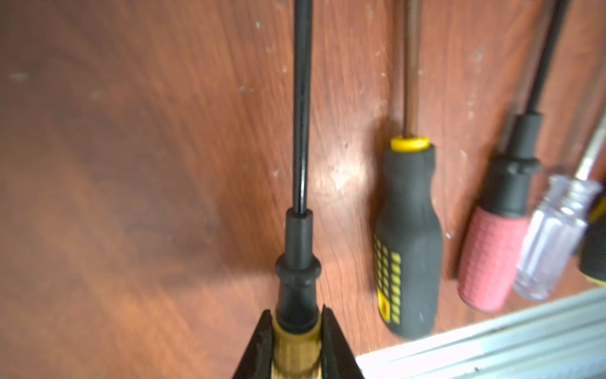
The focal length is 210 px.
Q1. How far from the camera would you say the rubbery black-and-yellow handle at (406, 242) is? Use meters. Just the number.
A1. 0.090

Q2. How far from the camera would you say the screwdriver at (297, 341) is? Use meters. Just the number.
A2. 0.079

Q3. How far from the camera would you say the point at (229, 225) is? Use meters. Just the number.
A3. 0.100

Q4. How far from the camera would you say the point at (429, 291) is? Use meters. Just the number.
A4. 0.098

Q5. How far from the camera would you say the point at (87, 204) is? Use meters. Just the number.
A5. 0.087

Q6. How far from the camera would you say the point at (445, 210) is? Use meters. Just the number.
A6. 0.113

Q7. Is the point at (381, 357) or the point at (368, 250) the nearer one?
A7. point at (368, 250)

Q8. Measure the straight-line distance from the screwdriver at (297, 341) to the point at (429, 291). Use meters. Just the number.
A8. 0.064

